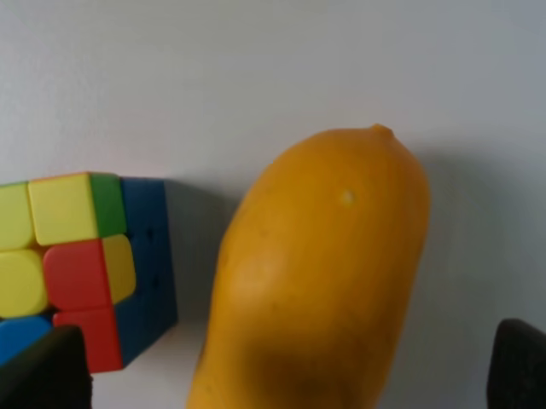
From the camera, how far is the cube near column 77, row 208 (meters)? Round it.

The cube near column 77, row 208 sits about 0.14 m away.

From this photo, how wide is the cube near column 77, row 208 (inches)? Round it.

Close to 1 in.

